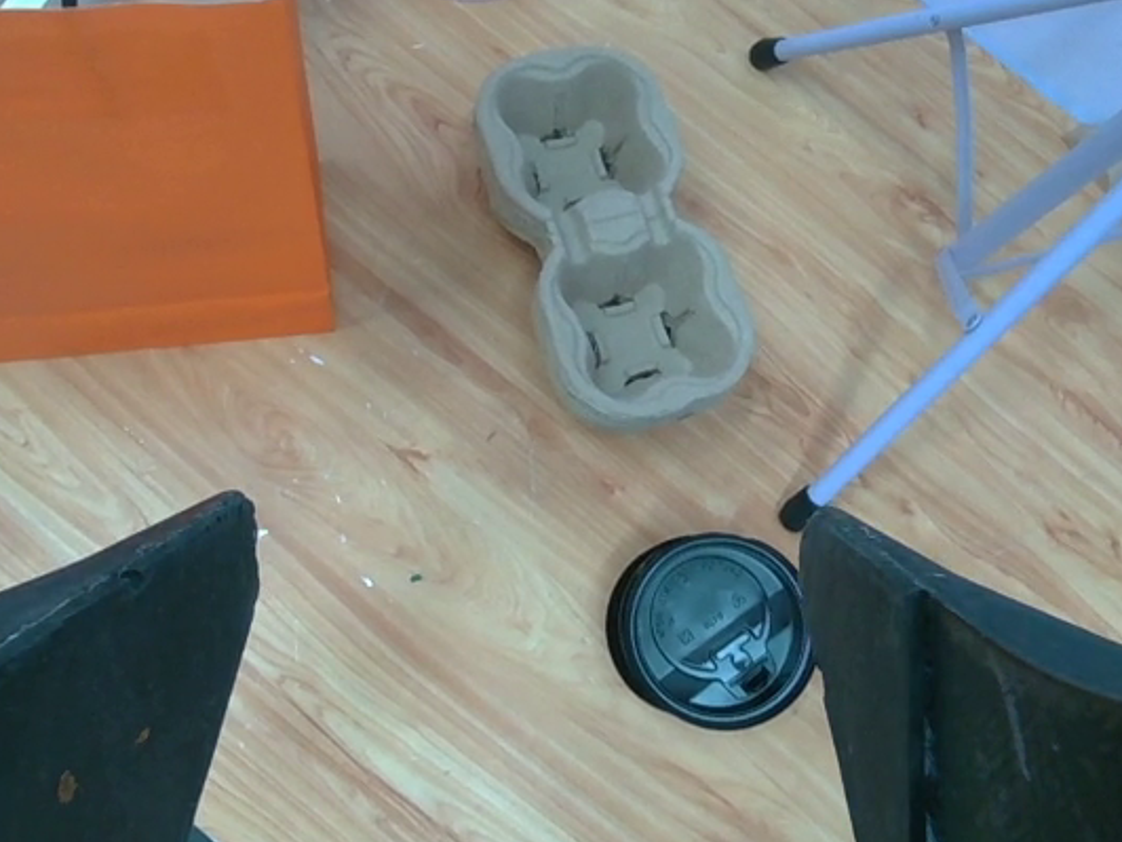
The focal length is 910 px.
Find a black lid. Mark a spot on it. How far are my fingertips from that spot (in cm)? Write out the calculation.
Where the fingertips would meet: pixel (526, 514), depth ≈ 14.9 cm
Black lid: pixel (711, 651), depth ≈ 44.0 cm
Ahead = object depth − fingertip depth = 44.0 − 14.9 = 29.1 cm
Right of the fingertips ≈ 7.9 cm
Down from the fingertips ≈ 10.2 cm
Total distance = √(ahead² + right² + down²) = √(29.1² + 7.9² + 10.2²) = 31.8 cm
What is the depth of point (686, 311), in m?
0.495
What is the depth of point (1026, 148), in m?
0.641
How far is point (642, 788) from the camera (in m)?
0.470
